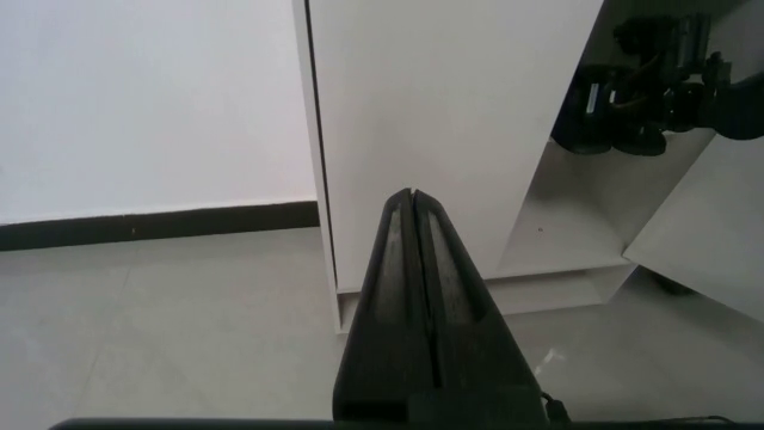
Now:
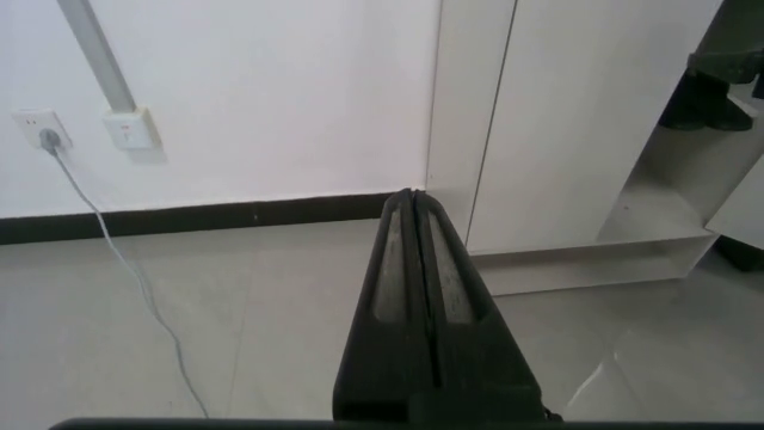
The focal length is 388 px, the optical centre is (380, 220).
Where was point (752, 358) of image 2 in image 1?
[666, 402]
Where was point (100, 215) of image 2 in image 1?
out of view
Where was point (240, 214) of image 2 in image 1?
[111, 228]
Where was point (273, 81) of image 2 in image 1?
[110, 81]
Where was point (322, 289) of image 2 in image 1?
[194, 316]
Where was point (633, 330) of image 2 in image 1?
[538, 368]
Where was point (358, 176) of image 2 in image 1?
[241, 186]
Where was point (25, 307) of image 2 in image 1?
out of view
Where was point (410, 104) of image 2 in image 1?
[284, 106]
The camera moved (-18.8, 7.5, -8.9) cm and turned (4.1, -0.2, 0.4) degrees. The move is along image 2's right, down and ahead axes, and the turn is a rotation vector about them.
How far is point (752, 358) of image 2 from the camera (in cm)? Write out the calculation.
In image 1: (666, 402)
Lens distortion: too large to triangulate
Depth ≈ 61.9 cm
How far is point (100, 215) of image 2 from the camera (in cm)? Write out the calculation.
In image 1: out of view, so can't triangulate
Depth ≈ 70.0 cm
